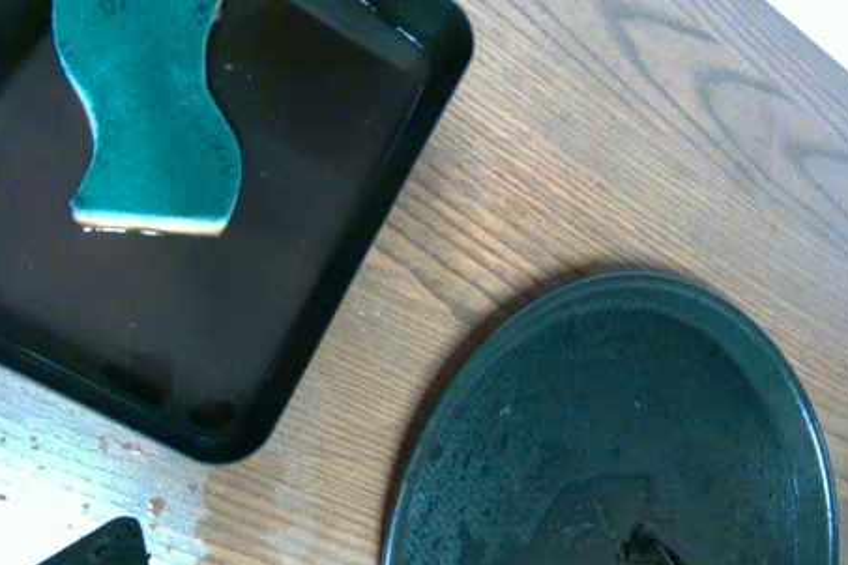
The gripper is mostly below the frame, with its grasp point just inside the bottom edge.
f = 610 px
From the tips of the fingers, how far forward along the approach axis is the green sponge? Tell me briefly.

0.203 metres.

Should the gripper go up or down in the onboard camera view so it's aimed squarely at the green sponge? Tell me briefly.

The answer is up.

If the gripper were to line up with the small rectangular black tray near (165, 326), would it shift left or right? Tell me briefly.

Left for the small rectangular black tray.

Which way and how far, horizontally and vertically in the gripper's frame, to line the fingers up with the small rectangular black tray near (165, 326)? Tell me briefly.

You'd move 0.106 metres left and 0.052 metres down.

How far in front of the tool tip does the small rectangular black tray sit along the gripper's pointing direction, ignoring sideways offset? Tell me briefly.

That'd be 0.195 metres.

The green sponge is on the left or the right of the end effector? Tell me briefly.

The answer is left.

